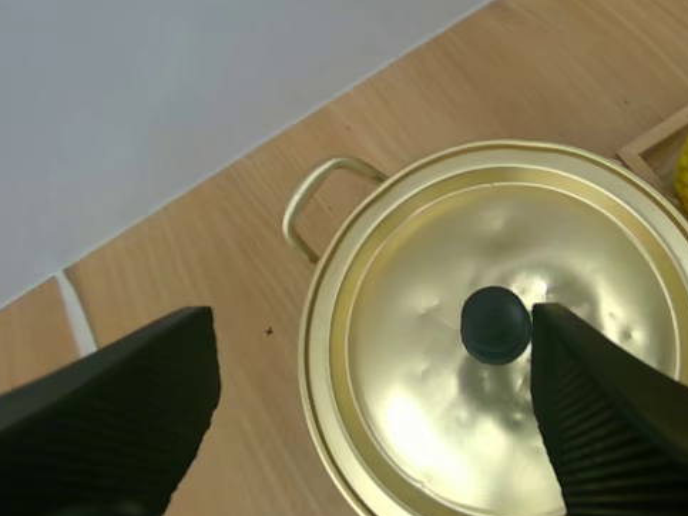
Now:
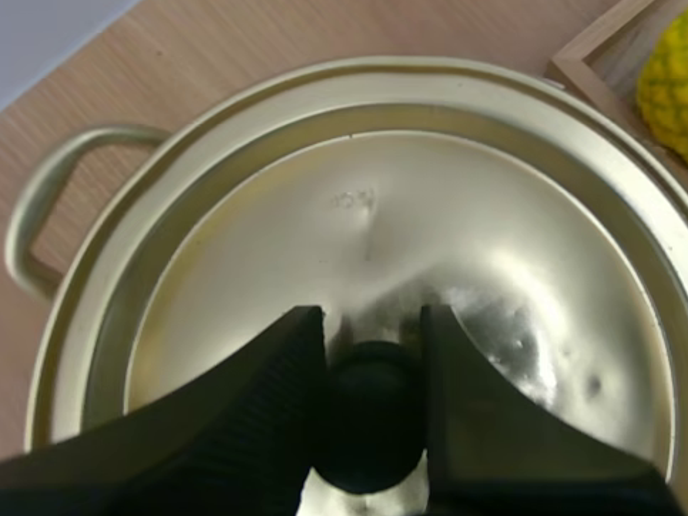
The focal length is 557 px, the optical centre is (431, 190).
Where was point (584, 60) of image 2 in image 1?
[640, 155]
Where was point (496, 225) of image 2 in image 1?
[564, 237]
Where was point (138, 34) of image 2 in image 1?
[337, 115]
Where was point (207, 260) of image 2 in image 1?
[387, 239]
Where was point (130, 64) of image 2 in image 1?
[329, 134]
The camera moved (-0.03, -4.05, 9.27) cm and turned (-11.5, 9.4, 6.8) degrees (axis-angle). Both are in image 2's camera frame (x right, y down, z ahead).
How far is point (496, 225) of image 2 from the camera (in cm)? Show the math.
In image 1: (564, 237)
Lens distortion: small
With the camera's turn undone = (564, 237) rotated by (11.5, -9.4, -6.8) degrees = (469, 115)
Disparity in y = 115 - 225 = -110 px
Pixels from centre = 115 - 190 = -75 px
Depth = (focal length * move down - pixels from centre * move ahead) / disparity = (557 * (-4.05) - (-75) * 9.27) / (-110) = (-2255.85 - (-695.25)) / (-110) = -1560.6 / (-110) = 14.2 cm
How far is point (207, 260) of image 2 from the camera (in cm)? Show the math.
In image 1: (387, 239)
Lens distortion: small
With the camera's turn undone = (387, 239) rotated by (11.5, -9.4, -6.8) degrees = (292, 137)
Disparity in y = 137 - 260 = -123 px
Pixels from centre = 137 - 190 = -53 px
Depth = (focal length * move down - pixels from centre * move ahead) / disparity = (557 * (-4.05) - (-53) * 9.27) / (-123) = (-2255.85 - (-491.31)) / (-123) = -1764.54 / (-123) = 14.3 cm
